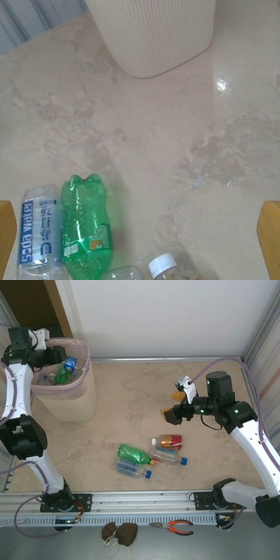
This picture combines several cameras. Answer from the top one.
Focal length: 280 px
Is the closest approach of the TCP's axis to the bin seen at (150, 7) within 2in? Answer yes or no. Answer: Yes.
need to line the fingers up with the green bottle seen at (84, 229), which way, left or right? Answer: I'd say left.
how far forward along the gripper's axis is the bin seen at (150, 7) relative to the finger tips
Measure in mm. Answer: 379mm ahead.
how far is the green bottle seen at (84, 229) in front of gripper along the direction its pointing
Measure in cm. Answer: 17.2cm.
